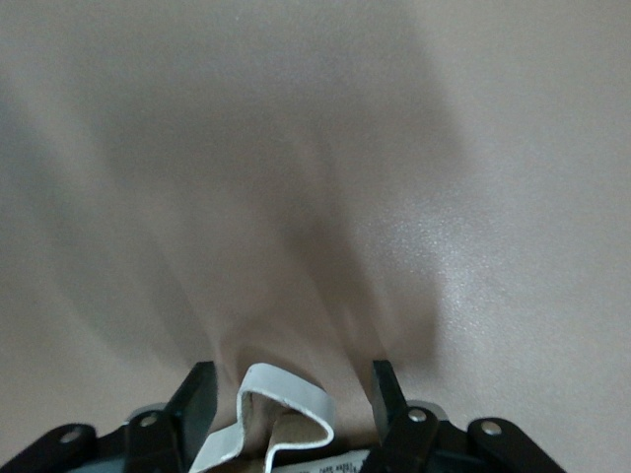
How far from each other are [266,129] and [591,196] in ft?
0.375

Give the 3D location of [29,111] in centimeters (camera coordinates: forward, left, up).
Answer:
(14.2, 10.9, 4.7)

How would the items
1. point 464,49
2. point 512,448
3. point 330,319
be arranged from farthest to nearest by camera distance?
point 330,319, point 464,49, point 512,448

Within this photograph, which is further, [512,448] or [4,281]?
[4,281]

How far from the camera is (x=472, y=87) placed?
12.7cm

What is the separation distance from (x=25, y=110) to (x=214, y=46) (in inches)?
3.03

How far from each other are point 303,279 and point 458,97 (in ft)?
0.275

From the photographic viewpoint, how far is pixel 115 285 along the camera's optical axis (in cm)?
15.1

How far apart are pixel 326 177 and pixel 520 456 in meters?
0.098

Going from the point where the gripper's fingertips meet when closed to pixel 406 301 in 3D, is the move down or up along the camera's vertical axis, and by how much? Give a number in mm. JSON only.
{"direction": "up", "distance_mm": 36}

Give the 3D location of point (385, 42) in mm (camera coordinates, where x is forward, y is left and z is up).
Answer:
(127, -23, 65)

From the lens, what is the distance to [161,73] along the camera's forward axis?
0.443ft

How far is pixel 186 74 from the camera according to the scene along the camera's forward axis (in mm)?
134

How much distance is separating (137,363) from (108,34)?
12.6 centimetres

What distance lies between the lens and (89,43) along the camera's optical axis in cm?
13.6

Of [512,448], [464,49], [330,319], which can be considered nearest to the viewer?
[512,448]

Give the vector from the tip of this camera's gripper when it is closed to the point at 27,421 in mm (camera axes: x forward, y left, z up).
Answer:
(2, 117, -21)

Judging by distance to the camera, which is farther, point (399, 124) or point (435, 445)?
point (399, 124)

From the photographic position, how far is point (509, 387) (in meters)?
0.144

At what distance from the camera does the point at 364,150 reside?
13.3cm

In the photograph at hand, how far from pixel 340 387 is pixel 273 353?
1.17 inches

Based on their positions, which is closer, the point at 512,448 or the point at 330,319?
the point at 512,448

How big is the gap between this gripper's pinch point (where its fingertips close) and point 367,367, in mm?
35

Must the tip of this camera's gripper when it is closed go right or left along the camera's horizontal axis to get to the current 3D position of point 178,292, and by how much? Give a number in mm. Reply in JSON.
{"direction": "left", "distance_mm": 44}

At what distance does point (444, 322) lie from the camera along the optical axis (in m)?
0.142

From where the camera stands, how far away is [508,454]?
9.2 cm

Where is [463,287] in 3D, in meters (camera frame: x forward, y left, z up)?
(0.139, -0.053, -0.018)
